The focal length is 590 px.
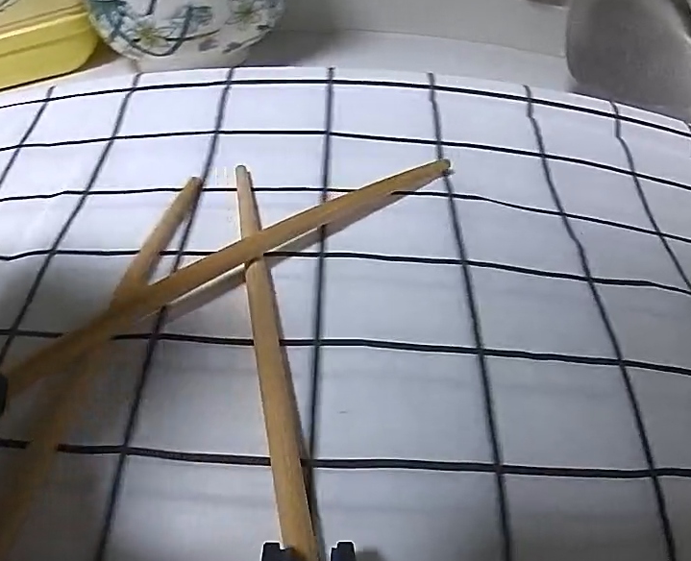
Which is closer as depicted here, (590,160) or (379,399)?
(379,399)

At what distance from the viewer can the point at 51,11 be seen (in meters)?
0.296

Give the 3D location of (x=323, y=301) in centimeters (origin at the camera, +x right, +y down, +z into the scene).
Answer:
(-0.7, 0.6, 18.1)

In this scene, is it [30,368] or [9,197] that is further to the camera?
[9,197]

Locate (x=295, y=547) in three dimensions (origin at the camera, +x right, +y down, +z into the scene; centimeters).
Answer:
(-1.1, 5.9, 12.1)

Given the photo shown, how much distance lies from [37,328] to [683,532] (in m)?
0.199

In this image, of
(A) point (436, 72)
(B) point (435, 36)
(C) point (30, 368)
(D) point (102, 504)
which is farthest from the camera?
(B) point (435, 36)

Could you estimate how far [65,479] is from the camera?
0.423 ft

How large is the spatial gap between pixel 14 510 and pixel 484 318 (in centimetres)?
14.5

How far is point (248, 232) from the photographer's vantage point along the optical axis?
202 millimetres

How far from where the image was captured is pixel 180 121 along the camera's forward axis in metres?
0.256

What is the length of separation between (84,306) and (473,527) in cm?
13.2

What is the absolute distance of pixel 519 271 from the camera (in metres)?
0.200

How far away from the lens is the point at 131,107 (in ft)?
0.861

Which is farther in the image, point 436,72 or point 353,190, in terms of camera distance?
point 436,72

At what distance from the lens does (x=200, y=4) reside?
0.884ft

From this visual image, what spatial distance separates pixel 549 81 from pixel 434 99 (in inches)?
5.24

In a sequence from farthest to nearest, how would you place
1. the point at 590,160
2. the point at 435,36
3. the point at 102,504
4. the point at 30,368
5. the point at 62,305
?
1. the point at 435,36
2. the point at 590,160
3. the point at 62,305
4. the point at 30,368
5. the point at 102,504

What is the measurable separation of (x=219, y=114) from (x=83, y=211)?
0.258 feet

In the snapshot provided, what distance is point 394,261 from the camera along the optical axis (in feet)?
0.647

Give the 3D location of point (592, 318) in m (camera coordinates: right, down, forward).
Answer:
(0.082, 0.009, 0.186)

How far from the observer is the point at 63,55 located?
0.320 m

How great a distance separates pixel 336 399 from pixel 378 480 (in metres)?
0.026
